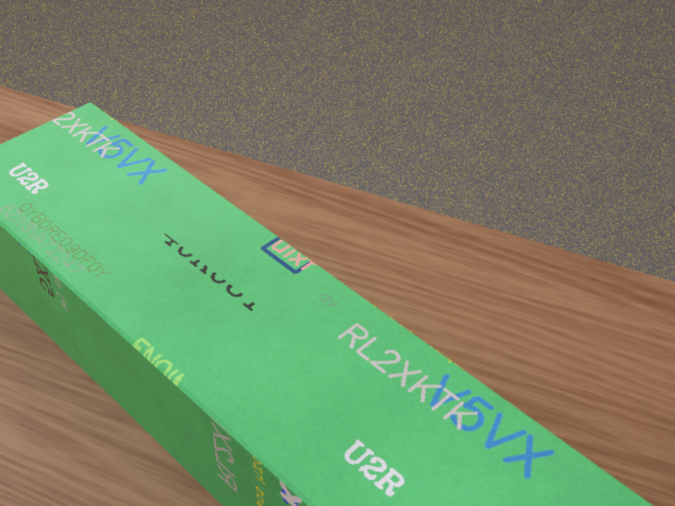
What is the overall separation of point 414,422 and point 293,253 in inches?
2.29

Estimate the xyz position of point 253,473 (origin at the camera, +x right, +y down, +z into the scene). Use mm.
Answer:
(-18, 46, 198)

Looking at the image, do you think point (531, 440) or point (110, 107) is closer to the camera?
point (531, 440)

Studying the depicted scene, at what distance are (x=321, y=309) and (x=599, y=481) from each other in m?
0.07

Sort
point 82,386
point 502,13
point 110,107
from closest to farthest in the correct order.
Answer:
point 82,386, point 110,107, point 502,13

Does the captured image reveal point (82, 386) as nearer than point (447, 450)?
No

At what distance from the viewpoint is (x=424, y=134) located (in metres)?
1.71

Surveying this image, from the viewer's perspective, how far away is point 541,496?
0.19 m

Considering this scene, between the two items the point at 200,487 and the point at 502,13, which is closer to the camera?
the point at 200,487

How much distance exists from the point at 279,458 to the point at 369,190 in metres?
1.41

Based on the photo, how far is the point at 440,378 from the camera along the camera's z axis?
20.7 centimetres

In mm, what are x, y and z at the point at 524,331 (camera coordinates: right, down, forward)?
(53, 22, 266)

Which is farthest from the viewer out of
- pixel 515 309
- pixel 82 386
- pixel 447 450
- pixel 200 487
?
pixel 515 309

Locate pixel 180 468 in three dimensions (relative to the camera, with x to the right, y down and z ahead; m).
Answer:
(-0.039, 0.053, 0.232)

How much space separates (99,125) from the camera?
274 millimetres

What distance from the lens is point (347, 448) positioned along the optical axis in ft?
0.64

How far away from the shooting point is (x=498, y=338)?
26.4 cm

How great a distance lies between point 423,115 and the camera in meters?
1.75

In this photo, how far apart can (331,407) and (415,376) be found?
2.0 centimetres

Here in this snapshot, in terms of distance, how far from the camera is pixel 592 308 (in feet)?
0.90

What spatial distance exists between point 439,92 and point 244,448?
5.449ft

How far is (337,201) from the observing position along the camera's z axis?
0.31m

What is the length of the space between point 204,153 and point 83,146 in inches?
2.48
